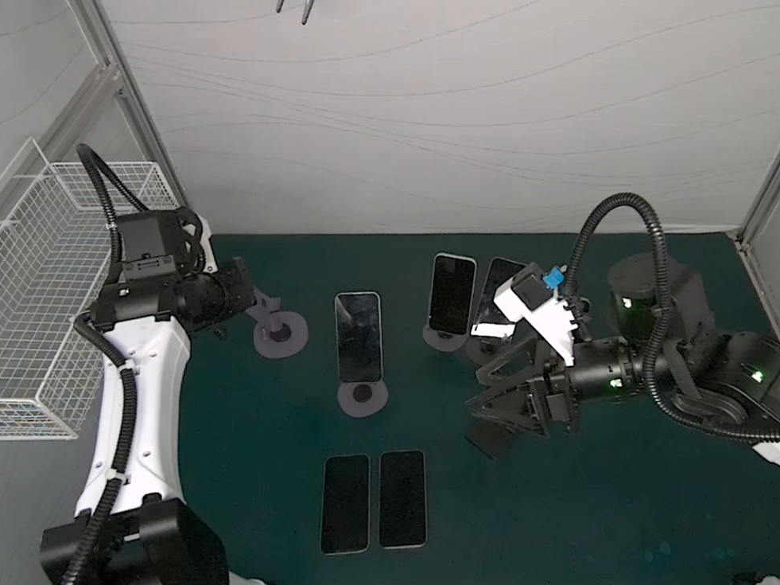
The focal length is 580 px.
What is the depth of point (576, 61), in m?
0.965
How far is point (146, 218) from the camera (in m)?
0.595
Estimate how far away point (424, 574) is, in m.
0.833
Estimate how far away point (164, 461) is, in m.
0.451
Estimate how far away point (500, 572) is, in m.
0.832
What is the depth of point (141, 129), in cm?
102.8
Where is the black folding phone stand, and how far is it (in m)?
(494, 438), 0.934 m
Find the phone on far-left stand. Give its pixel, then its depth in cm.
(358, 325), 93.5 cm
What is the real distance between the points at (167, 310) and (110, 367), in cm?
6.7
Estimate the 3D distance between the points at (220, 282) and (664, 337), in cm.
50.7
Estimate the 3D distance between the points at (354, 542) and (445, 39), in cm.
78.3
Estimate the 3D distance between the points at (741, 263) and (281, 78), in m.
0.979
